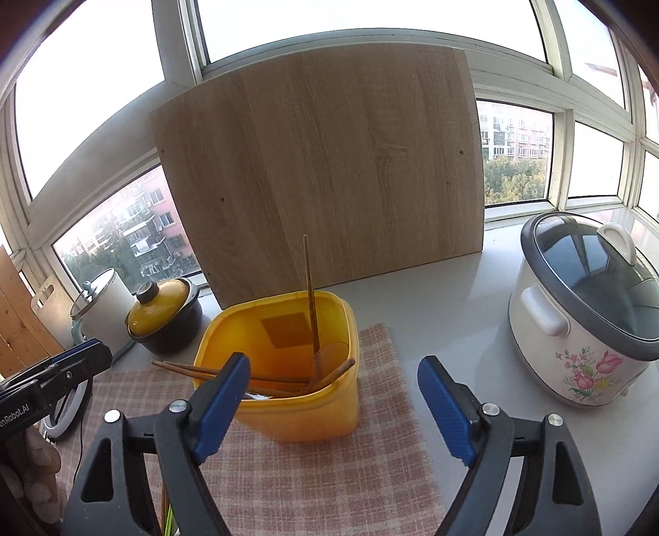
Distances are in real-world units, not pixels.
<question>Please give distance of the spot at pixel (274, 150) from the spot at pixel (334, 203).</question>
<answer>That's roughly 5.1 inches.</answer>
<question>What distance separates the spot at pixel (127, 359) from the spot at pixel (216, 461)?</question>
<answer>14.1 inches</answer>
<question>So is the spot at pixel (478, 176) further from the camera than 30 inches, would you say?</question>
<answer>No</answer>
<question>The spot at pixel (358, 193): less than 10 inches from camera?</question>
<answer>No</answer>
